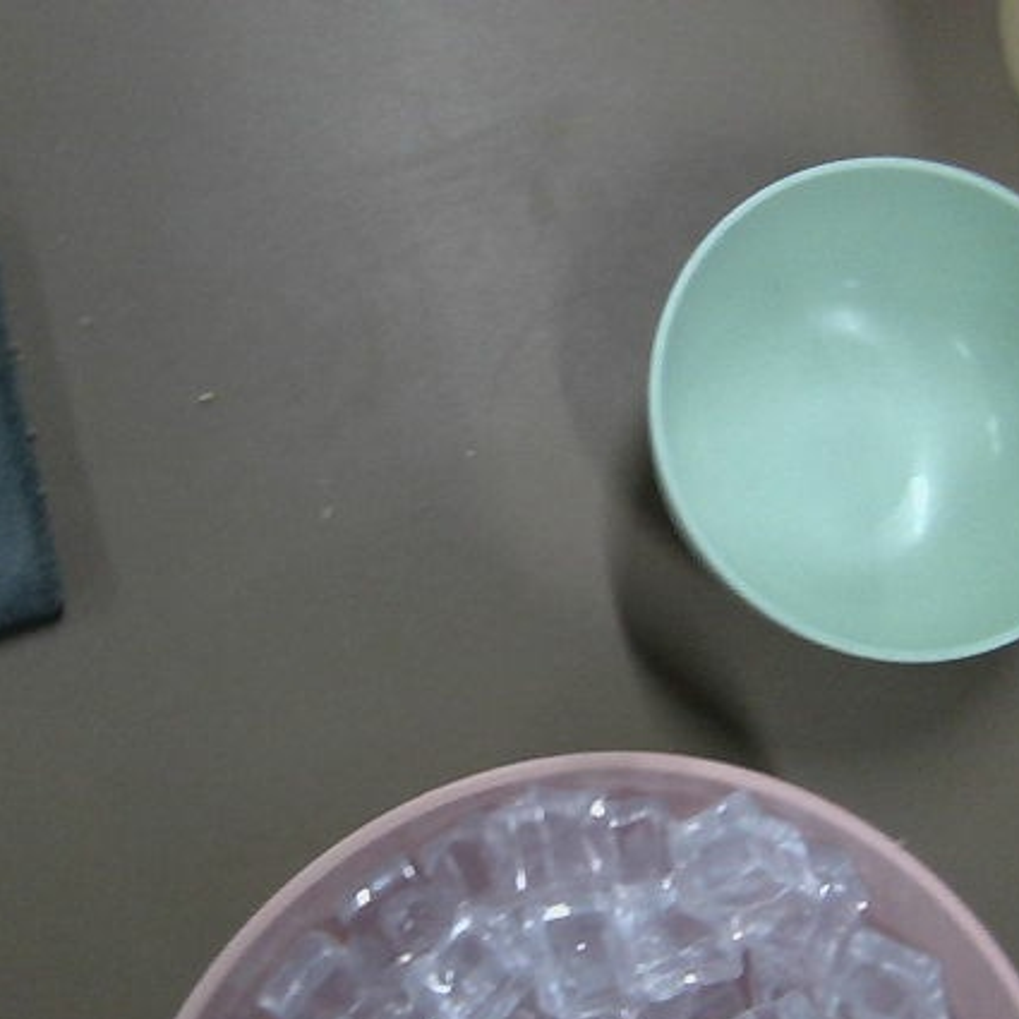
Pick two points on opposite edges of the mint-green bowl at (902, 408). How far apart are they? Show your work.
Physical span ≈ 13.6 cm
Edges: (899, 159), (899, 660)
Span in pixels = 660 - 159 = 501 px
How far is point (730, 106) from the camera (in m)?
0.361
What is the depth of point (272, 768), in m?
0.319
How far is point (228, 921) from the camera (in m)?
0.312
